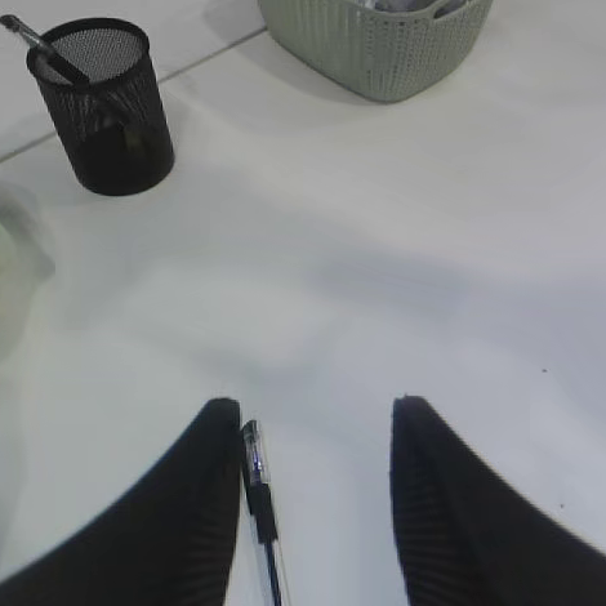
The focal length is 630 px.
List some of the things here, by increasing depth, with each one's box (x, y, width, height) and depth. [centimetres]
- black pen: [241, 420, 43, 186]; 35.0 cm
- black mesh pen holder: [27, 18, 147, 178]; 42.3 cm

